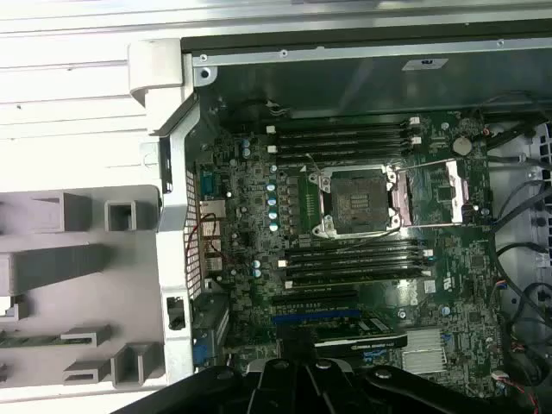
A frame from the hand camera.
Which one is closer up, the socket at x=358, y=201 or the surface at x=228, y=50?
surface at x=228, y=50

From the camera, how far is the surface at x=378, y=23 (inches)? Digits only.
15.3

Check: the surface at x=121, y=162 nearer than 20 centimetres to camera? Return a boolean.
false

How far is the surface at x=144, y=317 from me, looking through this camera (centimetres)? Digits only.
36.3

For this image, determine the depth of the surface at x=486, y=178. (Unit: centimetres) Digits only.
36.6

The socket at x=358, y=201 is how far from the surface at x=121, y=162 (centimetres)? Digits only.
26.1

